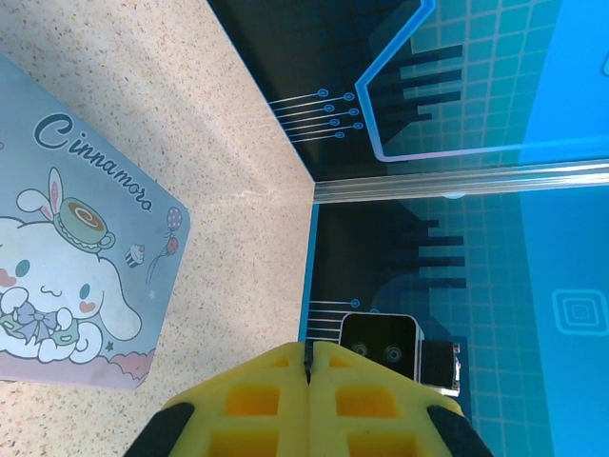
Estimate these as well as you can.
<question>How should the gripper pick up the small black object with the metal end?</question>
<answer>Grip it gently by the sides of its black body, keeping clear of the metal end.</answer>
<question>Given the spot at (56,160) and the point at (308,362), return the one farther from the camera. Answer in a sentence.</question>
<answer>The spot at (56,160) is the farther one.</answer>
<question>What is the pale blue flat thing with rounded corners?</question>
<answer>A Cinnamoroll mat or pad</answer>
<question>Tell me the distance from the viewpoint to the point at (75,275). Round it. Tell me briefly.</question>
<answer>Approximately 8 inches.</answer>
<question>Camera-to-spot at (397,228) range? Round it. Tell me briefly.</question>
<answer>Looks like 31 inches.</answer>
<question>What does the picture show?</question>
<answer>A yellow gripper points at a speckled surface with a pale blue cartoon mat, beside blue patterned panels and a small black device with a metal end.</answer>
